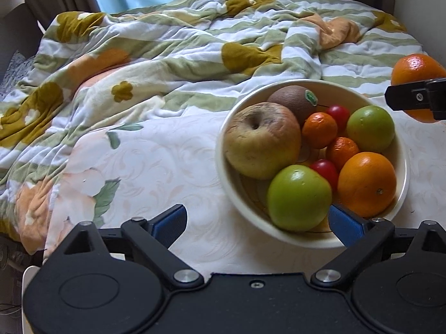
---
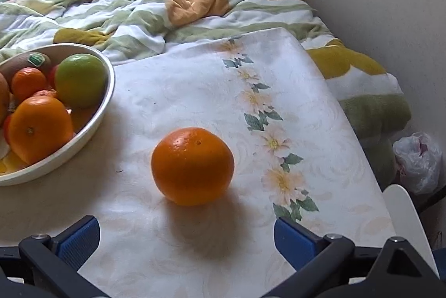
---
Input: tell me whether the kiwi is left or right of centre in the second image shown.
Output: left
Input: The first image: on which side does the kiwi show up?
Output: right
